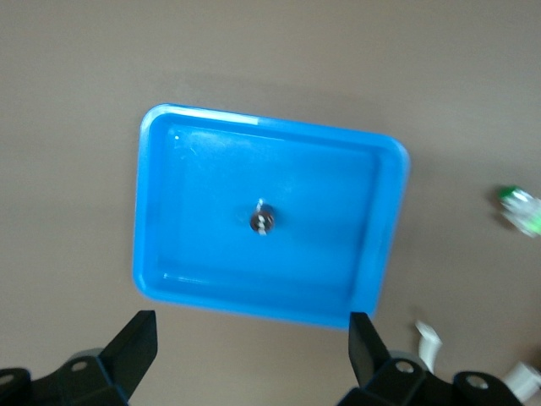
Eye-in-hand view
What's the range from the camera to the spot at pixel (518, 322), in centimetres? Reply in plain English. Measured from the camera, the spot at pixel (518, 322) is 47.2 cm away.
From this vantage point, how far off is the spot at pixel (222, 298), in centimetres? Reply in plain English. The z-distance from the camera to the spot at pixel (222, 298) is 45.3 cm.
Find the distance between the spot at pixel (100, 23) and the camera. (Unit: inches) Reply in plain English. The camera is separated from the spot at pixel (100, 23) by 15.8 in.
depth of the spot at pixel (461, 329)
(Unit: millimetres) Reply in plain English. Relative to the camera, the spot at pixel (461, 329) sits at a depth of 477 mm.
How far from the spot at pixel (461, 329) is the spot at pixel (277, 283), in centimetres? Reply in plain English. The straight-line distance between the spot at pixel (277, 283) and the spot at pixel (461, 329) is 28.0 cm.
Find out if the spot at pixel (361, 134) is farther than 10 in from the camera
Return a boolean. True
